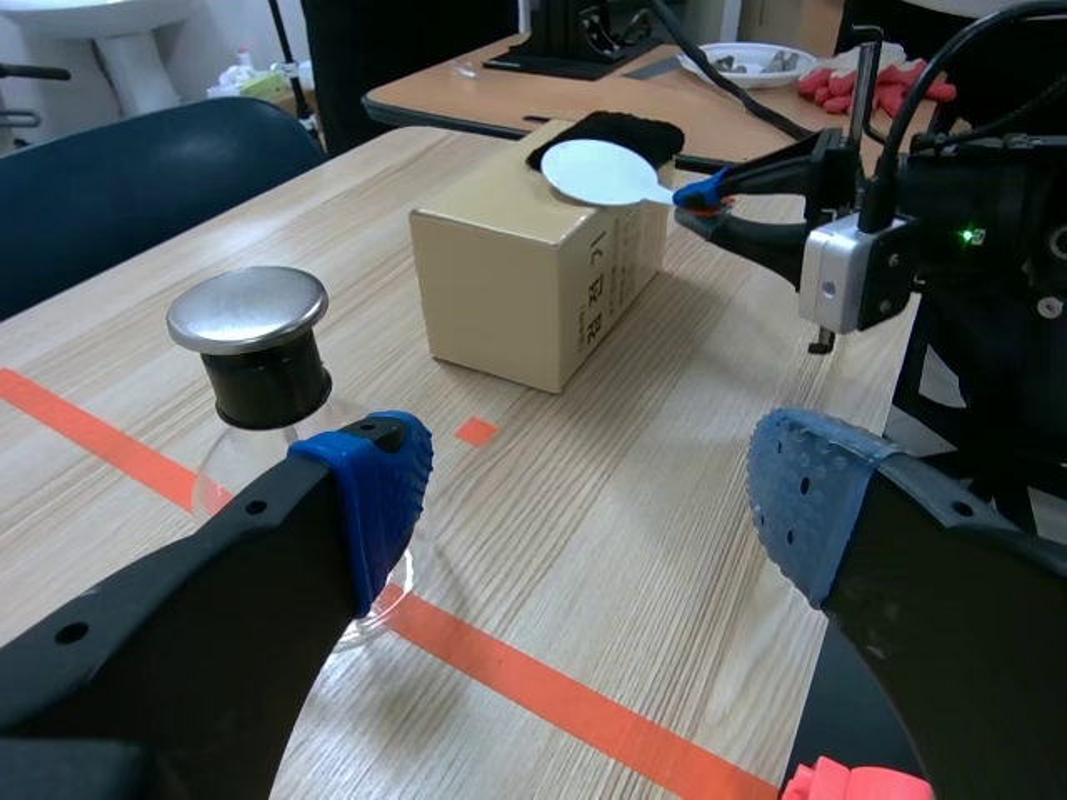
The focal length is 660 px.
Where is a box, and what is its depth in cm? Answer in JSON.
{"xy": [530, 274], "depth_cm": 35.8}
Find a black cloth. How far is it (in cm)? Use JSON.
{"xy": [369, 42], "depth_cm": 110.5}
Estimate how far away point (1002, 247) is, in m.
0.30
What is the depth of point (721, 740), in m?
0.25
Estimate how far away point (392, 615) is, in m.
0.30
